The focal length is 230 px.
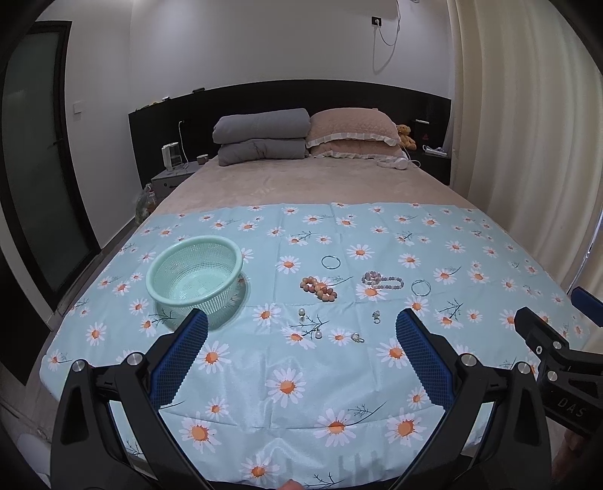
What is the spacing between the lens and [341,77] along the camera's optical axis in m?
1.544

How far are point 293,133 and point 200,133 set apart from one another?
0.908 metres

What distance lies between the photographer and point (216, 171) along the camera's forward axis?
1.326m

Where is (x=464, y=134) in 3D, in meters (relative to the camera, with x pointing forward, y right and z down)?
(1.299, 1.252, -0.846)

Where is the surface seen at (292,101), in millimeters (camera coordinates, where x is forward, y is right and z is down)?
(1615, -70, -1160)

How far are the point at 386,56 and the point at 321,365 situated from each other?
224.7 centimetres

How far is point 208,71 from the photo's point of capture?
1.461m

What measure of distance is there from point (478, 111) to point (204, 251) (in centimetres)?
189.5

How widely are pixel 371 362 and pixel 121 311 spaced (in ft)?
1.745

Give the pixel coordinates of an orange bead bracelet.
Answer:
(319, 288)

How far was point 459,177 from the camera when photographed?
1.483 meters

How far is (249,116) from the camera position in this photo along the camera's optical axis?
1.368 meters

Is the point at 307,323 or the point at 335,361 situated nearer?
the point at 335,361

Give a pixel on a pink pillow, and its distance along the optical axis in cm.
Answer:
[352,132], 140.8 cm

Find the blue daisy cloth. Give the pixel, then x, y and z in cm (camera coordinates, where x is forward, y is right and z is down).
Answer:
(301, 395), at (29.0, 0.1, 22.1)

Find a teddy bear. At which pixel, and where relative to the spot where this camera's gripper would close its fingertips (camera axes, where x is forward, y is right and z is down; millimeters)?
[406, 136], offset (1559, 902, -970)

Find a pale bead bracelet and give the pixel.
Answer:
(381, 281)

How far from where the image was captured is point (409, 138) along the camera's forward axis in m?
1.685

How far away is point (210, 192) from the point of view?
100.8 centimetres

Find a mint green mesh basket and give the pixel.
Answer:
(196, 277)

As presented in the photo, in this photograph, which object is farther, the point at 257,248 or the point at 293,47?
the point at 293,47

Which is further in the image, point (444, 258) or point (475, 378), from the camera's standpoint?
point (444, 258)

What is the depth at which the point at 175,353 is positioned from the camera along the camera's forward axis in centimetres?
7.6
